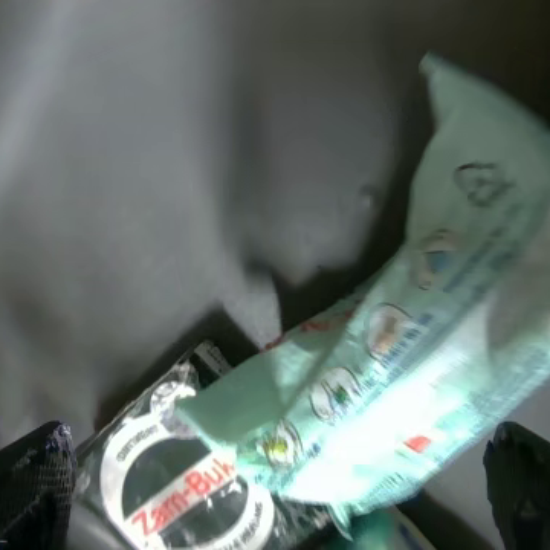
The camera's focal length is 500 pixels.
the move, not forward, that aims the claw at the light blue packet @ (535, 254)? Answer in a sentence. -> 5.6 cm to the right and 3.1 cm up should do it.
How far ahead of the fingertips, along the approach axis, is the light blue packet @ (535, 254)? Tell me briefly. -> 2.4 cm in the pointing direction.
